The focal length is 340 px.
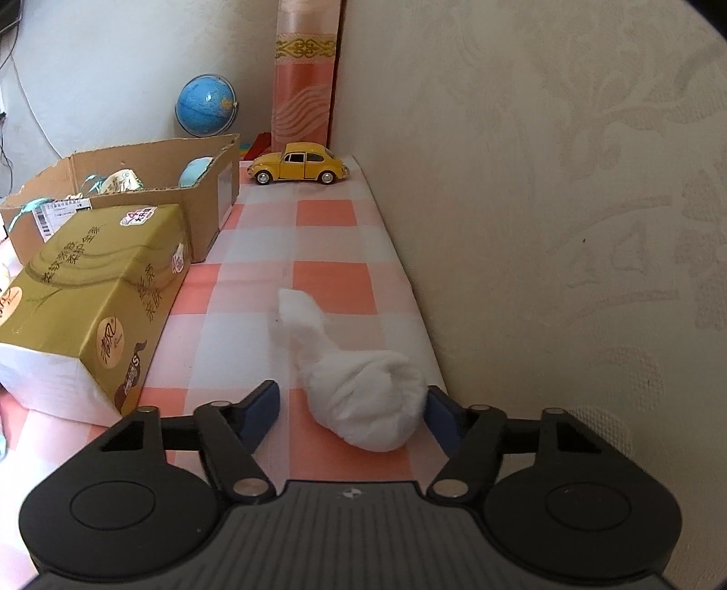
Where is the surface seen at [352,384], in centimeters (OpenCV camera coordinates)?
(-0.1, 2.8, 12.8)

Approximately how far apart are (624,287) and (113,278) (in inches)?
7.98

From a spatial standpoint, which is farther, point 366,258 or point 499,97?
point 366,258

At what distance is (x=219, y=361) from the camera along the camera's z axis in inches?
6.98

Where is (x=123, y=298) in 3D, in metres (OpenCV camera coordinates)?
(-0.111, -0.006, 0.136)

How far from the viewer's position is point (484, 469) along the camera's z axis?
6.2cm

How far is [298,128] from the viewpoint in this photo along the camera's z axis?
2.421ft

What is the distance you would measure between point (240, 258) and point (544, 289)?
21.4 centimetres

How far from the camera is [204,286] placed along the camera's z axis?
8.78 inches

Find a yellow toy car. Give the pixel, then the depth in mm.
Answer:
(298, 164), 360 mm

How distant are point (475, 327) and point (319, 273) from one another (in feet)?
0.40

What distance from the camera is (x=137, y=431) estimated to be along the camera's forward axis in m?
0.07

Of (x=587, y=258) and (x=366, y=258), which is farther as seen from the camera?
(x=366, y=258)

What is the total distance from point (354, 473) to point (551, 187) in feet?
0.47

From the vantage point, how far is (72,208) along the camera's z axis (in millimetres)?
186

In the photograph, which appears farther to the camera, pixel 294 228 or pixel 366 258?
pixel 294 228

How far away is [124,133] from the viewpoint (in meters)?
0.94

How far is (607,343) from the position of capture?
84 millimetres
